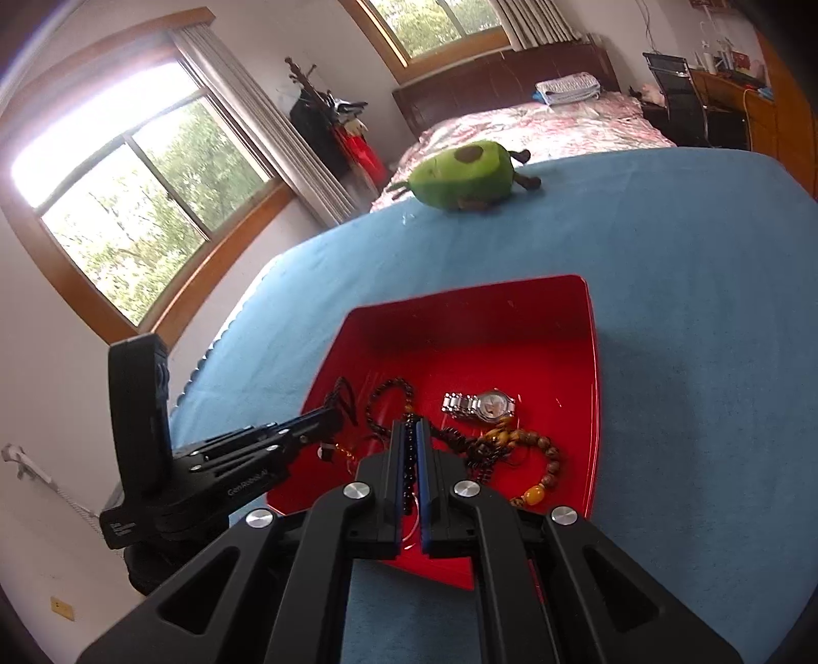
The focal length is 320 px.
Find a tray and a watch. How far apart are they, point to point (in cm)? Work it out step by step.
Tray: pixel (518, 337), depth ≈ 29.5 cm
Watch: pixel (490, 406), depth ≈ 25.6 cm
Offset in the image plane ≈ 7.1 cm
Depth offset = 29.5 - 25.6 = 3.9 cm
Straight-line distance = √(offset in the image plane² + depth offset²) = √(7.1² + 3.9²) = 8.1 cm
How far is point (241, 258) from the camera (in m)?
1.55
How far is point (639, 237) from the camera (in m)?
0.28
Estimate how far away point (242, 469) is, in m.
0.13
